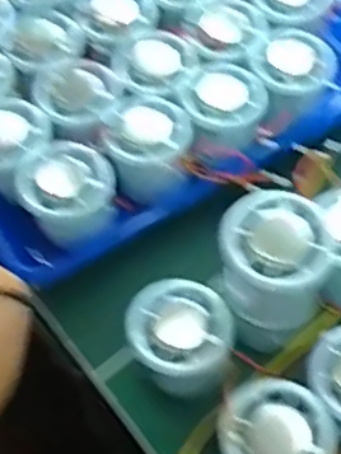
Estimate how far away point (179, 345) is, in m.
0.41
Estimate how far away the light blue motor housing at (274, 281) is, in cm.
39.7
